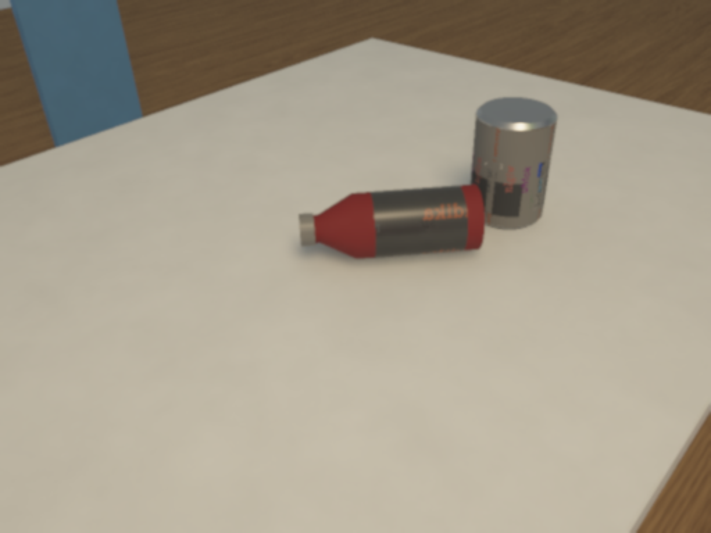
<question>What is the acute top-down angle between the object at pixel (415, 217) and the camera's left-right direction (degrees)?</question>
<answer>6 degrees.</answer>
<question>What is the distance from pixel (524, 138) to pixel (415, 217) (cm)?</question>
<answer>12.1 centimeters.</answer>
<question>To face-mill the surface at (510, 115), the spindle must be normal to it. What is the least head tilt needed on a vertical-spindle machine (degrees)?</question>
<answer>1 degree.</answer>
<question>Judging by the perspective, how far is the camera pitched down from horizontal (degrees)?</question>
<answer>35 degrees.</answer>
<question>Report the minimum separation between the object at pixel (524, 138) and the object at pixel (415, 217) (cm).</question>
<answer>1.5 centimeters.</answer>
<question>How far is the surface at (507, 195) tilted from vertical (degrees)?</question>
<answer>0 degrees.</answer>
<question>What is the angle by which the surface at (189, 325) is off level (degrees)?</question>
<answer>0 degrees.</answer>
